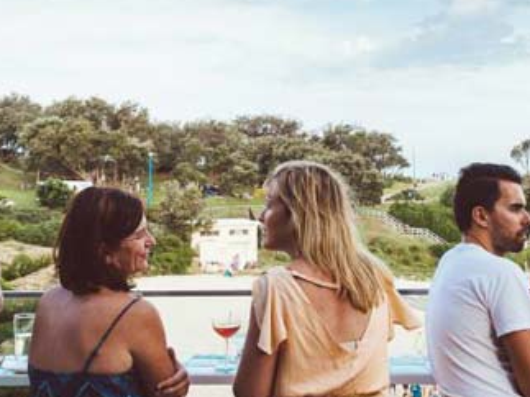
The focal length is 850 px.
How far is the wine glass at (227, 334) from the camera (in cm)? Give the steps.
Opposite edges: (219, 314), (233, 368)
Real span ≈ 17.7 cm
Span in pixels = √((233 - 219)² + (368 - 314)²) = 56 px
Depth = focal length · real span / span in pixels = 850 · 17.7 / 56 = 268.7 cm
